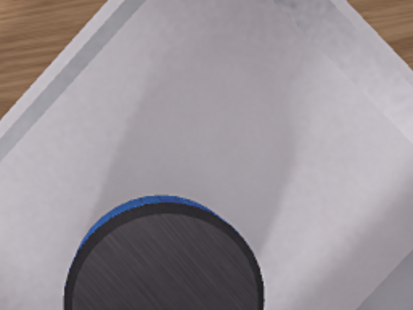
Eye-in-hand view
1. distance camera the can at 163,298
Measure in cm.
approx. 18.6 centimeters
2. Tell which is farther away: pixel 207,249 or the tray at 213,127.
the tray at 213,127
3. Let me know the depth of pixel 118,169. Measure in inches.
approx. 8.5 inches
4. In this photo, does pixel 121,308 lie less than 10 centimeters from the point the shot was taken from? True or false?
false
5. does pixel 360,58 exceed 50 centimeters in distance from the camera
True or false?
false
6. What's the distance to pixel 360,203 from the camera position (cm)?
approx. 23.7 centimeters
